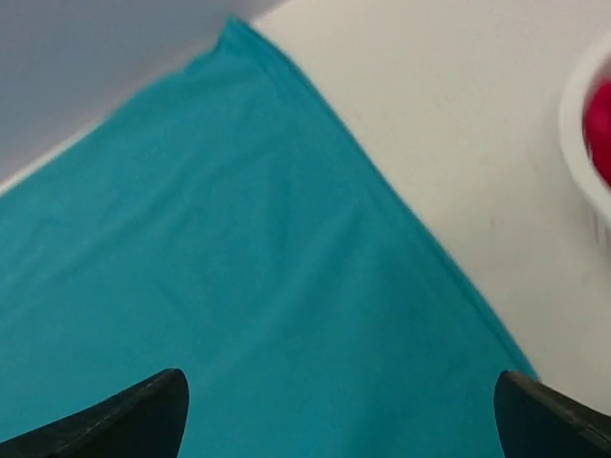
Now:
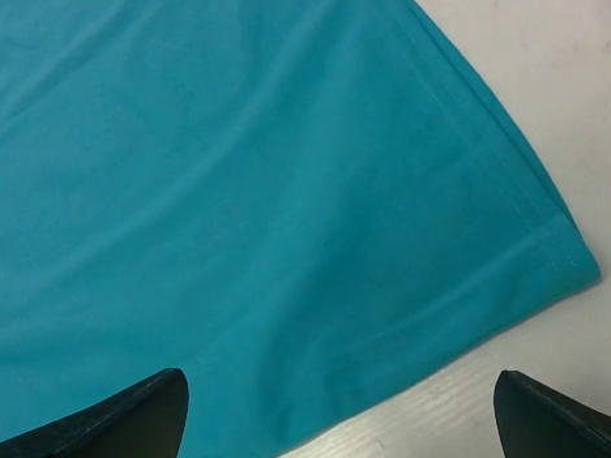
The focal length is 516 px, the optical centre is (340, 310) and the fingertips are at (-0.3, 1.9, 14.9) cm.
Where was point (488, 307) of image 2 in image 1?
out of view
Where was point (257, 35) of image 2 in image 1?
[283, 239]
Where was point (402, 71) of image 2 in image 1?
[415, 286]
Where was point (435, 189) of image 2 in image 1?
[448, 395]
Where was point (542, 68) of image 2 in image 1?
[535, 294]
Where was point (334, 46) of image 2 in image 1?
[354, 258]
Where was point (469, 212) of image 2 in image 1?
[478, 418]
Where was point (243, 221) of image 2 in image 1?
[273, 412]
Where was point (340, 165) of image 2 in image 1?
[362, 367]
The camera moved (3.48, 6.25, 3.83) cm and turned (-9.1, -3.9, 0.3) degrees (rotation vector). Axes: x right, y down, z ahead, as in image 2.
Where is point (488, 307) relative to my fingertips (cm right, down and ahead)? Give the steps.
Same point in image 1: out of view, so can't triangulate
Depth by eye ≈ 23.6 cm
Right of the camera = (x − centre x) × depth / focal length = (488 − 340) × 23.6 / 516 = 6.8 cm
Down from the camera = (y − centre y) × depth / focal length = (307 − 310) × 23.6 / 516 = -0.1 cm
From the fingertips = (right, down, depth) − fingertips = (6.8, -0.1, 23.6) − (-0.3, 1.9, 14.9) = (7.1, -2.0, 8.7) cm
Is that point where the fingertips would close? no
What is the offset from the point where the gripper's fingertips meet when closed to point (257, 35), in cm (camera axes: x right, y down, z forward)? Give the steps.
Same point in image 1: (283, 239)
Lens distortion: small
Without the rotation = (283, 239) rotated by (9.1, 3.9, -0.3) degrees = (316, 154)
Shift in y = 154 − 35 = 119 px
Pixels from centre = 154 − 310 = -156 px
Depth = (focal length × move down − pixels from centre × move ahead) / shift = (516 × 6.25 − (-156) × 3.83) / 119 = (3225 − (-597.48)) / 119 = 3822.48 / 119 = 32.1 cm
Right of the camera ≈ -5.2 cm
Down from the camera ≈ -17.3 cm
From the fingertips = (right, down, depth) − fingertips = (-5.2, -17.3, 32.1) − (-0.3, 1.9, 14.9) = (-4.9, -19.2, 17.2) cm
Is that point where the fingertips would close? no
